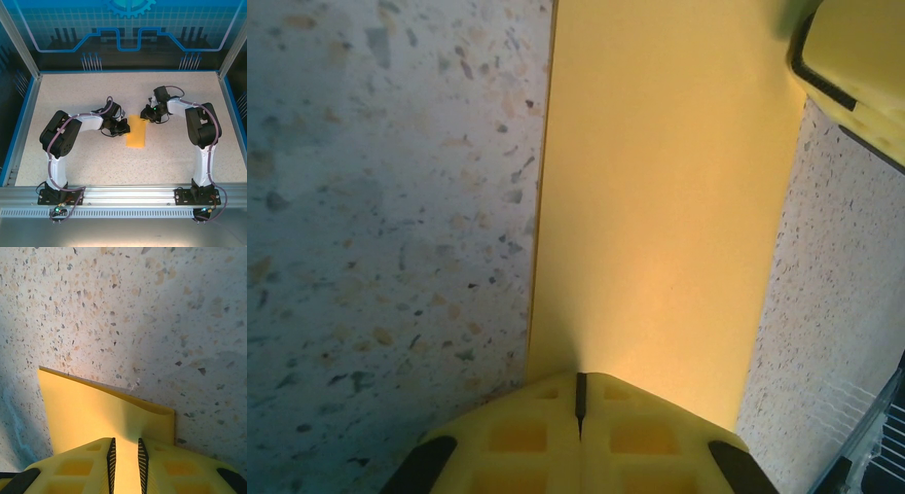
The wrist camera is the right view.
3D distance between the paper near (658, 206) and the spot at pixel (569, 70) - 39 mm
the paper near (658, 206) distance to camera - 94 mm
3D distance between the spot at pixel (468, 195) and the spot at pixel (391, 317) - 22 mm
lens-to-spot at pixel (316, 409) distance - 57 mm
the spot at pixel (600, 103) to the spot at pixel (538, 329) straight line - 46 mm
